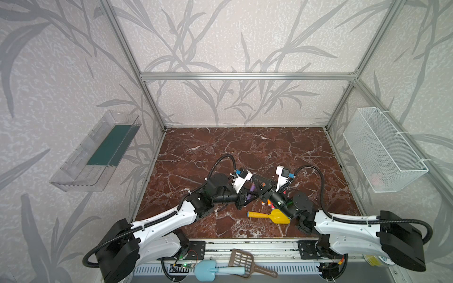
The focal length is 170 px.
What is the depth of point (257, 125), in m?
1.278
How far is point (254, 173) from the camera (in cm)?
100.3
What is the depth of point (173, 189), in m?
0.942
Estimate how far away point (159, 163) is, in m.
1.047
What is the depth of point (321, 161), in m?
1.055
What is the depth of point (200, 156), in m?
1.079
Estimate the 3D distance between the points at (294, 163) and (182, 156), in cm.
68.3
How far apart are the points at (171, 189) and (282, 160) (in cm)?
65.8
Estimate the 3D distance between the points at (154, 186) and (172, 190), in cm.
10.4
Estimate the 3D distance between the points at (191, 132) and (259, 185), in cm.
69.5
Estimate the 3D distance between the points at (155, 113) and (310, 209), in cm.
104.6
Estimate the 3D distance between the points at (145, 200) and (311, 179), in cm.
90.0
